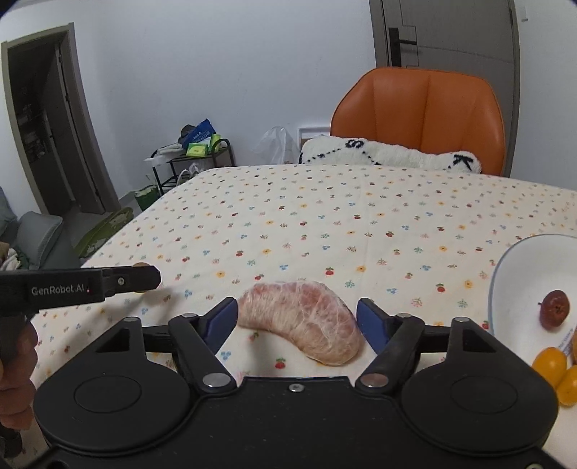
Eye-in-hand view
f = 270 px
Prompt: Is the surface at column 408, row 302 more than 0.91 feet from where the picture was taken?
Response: No.

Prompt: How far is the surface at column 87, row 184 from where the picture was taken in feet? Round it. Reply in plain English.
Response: Depth: 7 feet.

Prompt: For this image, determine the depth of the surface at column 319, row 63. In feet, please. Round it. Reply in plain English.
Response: Around 4 feet.

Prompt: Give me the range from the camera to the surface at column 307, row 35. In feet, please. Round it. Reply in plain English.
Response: 4 feet from the camera.

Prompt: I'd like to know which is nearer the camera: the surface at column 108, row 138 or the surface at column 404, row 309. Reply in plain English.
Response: The surface at column 404, row 309 is in front.

